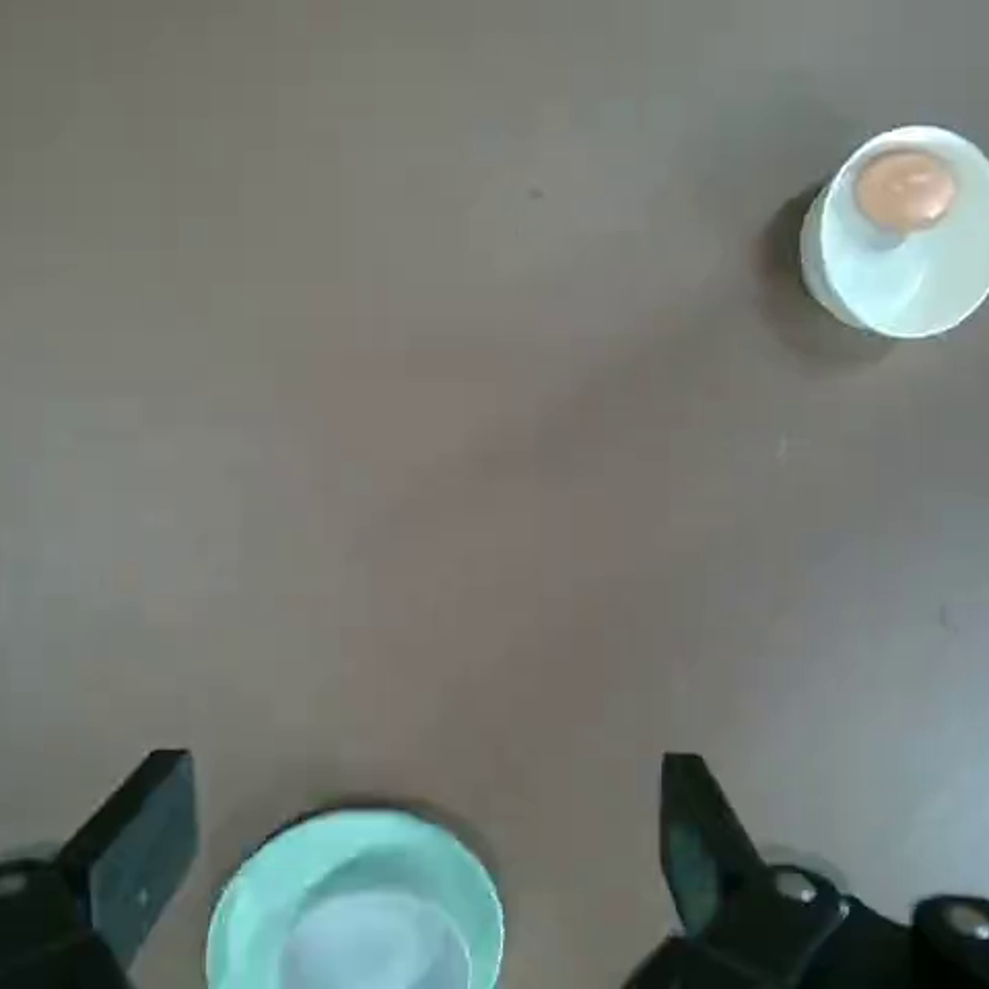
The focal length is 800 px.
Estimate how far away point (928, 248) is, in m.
0.50
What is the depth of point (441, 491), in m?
0.49
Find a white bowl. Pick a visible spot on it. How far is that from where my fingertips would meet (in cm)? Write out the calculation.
Where the fingertips would meet: pixel (432, 765), depth ≈ 15.6 cm
White bowl: pixel (899, 287), depth ≈ 50.2 cm
Ahead = object depth − fingertip depth = 50.2 − 15.6 = 34.6 cm
Right of the fingertips ≈ 27.6 cm
Down from the fingertips ≈ -18.9 cm
Total distance = √(ahead² + right² + down²) = √(34.6² + 27.6² + (-18.9)²) = 48.1 cm
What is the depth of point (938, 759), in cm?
56.4
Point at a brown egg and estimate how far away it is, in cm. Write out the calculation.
Pixel: (905, 186)
Opposite edges: (906, 151), (906, 231)
Apparent size = 231 − 151 = 80 px
Actual size ≈ 4.5 cm
Depth = focal length × actual size / apparent size = 800 × 4.5 / 80 = 45.0 cm
